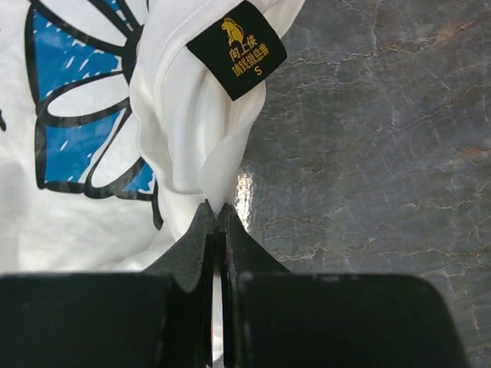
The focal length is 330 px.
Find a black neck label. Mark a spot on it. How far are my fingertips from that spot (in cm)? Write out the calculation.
Where the fingertips would meet: at (218, 212), depth ≈ 14.9 cm
Black neck label: at (239, 48), depth ≈ 13.4 cm
Forward = object depth − fingertip depth = 13.4 − 14.9 = -1.5 cm
Right of the fingertips ≈ 0.9 cm
Down from the fingertips ≈ -6.8 cm
Total distance = √(forward² + right² + down²) = √((-1.5)² + 0.9² + (-6.8)²) = 7.0 cm
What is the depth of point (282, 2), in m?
0.15
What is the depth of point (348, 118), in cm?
26.3
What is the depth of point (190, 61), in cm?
13.4
